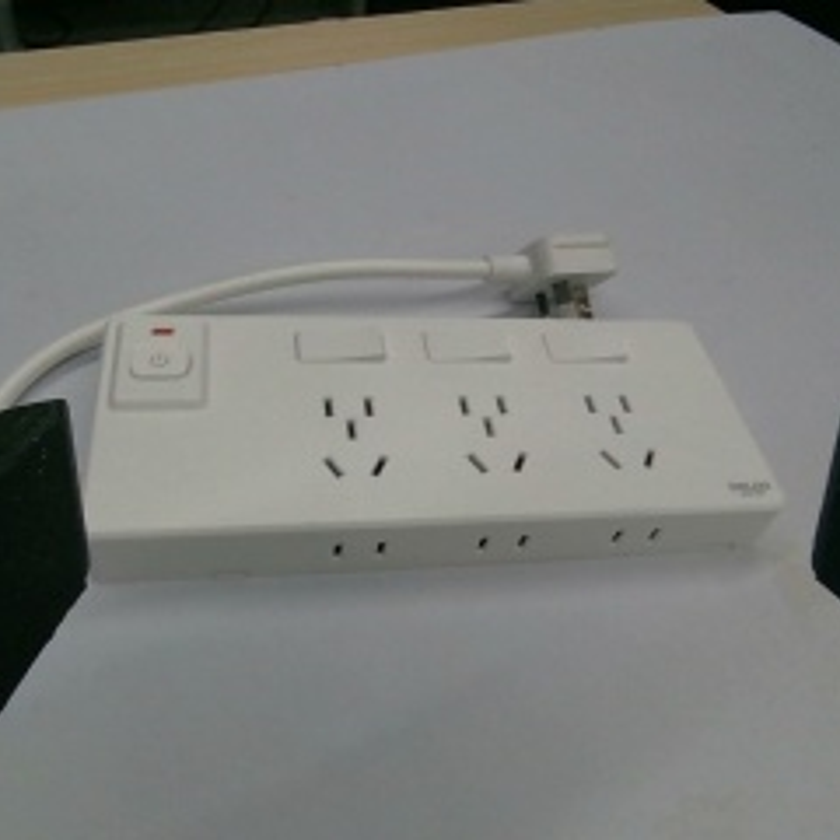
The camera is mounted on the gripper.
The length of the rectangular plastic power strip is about 21 cm.
